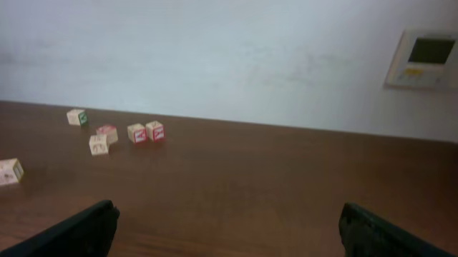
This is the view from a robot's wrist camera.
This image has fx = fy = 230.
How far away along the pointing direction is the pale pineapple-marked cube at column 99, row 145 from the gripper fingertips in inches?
13.0 in

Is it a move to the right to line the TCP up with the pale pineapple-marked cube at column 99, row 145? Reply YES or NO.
NO

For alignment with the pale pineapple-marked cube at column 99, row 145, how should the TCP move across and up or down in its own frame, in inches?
10.1 in left / 6.0 in down

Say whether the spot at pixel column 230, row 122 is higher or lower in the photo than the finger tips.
higher

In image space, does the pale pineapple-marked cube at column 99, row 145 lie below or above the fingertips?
above

